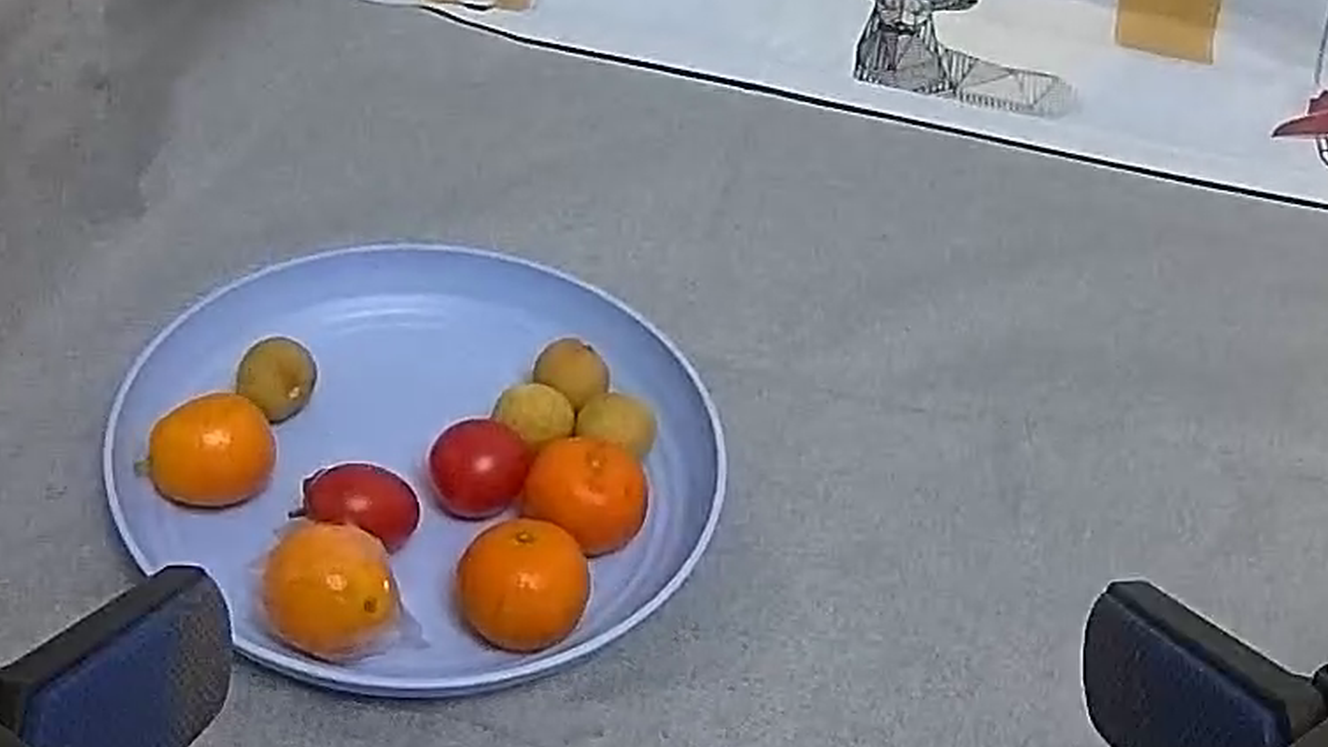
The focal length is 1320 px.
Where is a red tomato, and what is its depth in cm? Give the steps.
Location: (363, 495)
Endpoints: (309, 479), (417, 522)
Size in the image = √((417 − 309)² + (522 − 479)²) = 116 px
Actual size ≈ 3.4 cm
Depth = focal length × actual size ÷ size in the image = 1320 × 3.4 ÷ 116 = 38.7 cm
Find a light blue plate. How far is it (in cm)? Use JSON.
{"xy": [421, 337], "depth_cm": 46.1}
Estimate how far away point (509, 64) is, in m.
0.64
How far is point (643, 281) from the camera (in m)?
0.52
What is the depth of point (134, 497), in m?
0.37
